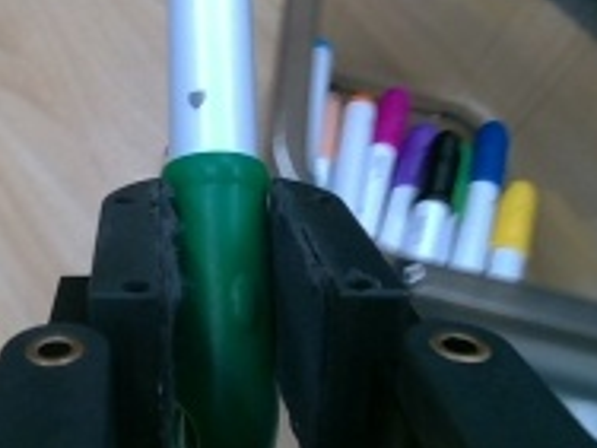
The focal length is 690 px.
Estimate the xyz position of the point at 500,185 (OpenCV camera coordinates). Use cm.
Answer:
(9.3, -1.9, 35.3)

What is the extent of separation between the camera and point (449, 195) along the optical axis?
332mm

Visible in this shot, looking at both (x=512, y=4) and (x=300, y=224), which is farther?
(x=512, y=4)

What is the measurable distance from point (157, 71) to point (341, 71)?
0.103 metres

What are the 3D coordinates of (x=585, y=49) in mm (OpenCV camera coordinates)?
(132, -83, 351)

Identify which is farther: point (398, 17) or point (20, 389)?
point (398, 17)

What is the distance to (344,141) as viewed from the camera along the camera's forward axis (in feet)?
1.101

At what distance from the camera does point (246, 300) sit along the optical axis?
95 mm

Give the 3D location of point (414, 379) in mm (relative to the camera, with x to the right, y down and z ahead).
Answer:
(11, 15, 71)

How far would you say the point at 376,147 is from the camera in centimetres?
33.9

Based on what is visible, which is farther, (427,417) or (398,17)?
(398,17)

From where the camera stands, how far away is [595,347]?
0.178 metres

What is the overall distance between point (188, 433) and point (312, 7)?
5.96 inches

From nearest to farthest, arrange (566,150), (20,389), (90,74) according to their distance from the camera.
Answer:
(20,389)
(90,74)
(566,150)

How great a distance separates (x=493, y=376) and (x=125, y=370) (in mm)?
37

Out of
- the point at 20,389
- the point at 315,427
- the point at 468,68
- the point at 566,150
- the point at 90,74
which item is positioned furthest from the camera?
the point at 468,68

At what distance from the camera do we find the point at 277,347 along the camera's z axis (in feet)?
0.315

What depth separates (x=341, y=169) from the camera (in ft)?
1.064

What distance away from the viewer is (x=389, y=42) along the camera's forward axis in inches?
15.06

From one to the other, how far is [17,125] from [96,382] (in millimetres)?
280

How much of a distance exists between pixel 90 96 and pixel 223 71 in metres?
0.242

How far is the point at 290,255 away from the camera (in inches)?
3.59
